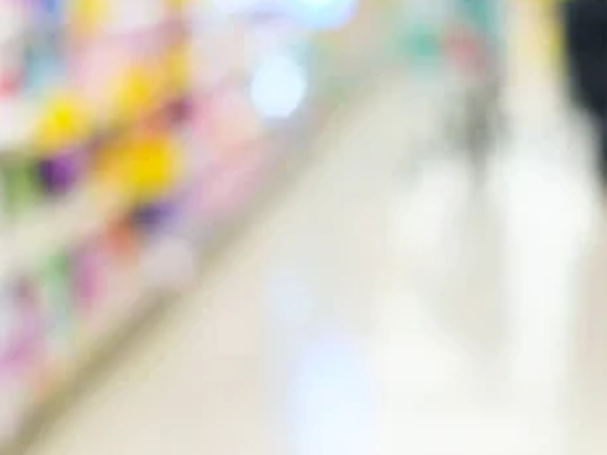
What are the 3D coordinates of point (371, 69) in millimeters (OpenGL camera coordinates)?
(616, 1427, -13811)

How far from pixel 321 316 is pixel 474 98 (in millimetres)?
3692

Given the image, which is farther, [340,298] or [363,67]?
[363,67]

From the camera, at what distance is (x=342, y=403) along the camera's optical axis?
4525mm

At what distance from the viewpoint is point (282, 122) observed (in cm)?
900

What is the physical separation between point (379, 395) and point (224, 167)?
271cm

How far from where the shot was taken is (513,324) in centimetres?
534

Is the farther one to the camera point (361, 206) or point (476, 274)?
point (361, 206)

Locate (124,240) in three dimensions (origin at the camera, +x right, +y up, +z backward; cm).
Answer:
(-61, -4, -539)

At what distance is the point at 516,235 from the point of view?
695 centimetres

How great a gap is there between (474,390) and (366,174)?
423 centimetres

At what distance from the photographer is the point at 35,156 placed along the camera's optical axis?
4.48m

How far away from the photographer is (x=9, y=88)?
13.7ft

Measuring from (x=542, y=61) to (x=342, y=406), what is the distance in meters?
11.8

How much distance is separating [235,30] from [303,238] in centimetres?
134

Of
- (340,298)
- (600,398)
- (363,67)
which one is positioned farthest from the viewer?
(363,67)

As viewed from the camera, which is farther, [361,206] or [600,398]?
[361,206]

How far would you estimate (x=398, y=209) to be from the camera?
25.1ft

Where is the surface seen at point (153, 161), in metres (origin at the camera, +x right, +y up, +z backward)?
(-0.55, 0.24, -5.69)

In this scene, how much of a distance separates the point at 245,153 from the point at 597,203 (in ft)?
5.88

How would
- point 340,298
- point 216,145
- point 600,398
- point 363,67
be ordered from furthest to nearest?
point 363,67, point 216,145, point 340,298, point 600,398

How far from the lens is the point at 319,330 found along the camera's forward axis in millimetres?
5359

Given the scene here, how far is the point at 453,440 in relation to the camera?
4.17 meters
